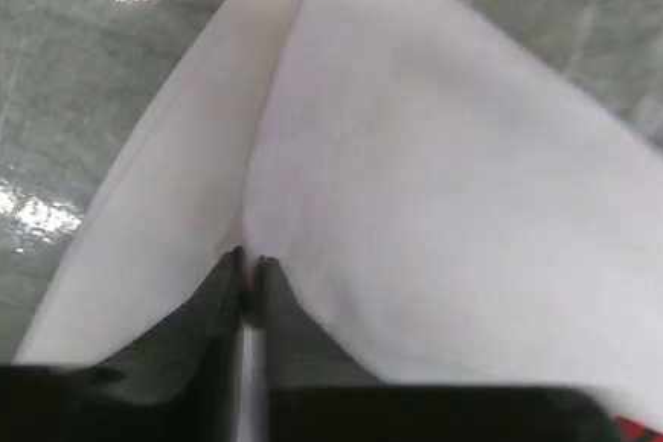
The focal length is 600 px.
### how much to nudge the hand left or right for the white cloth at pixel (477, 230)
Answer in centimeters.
Looks like 7.6cm to the right.

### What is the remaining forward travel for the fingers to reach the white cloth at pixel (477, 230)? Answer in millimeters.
That'd be 45mm.

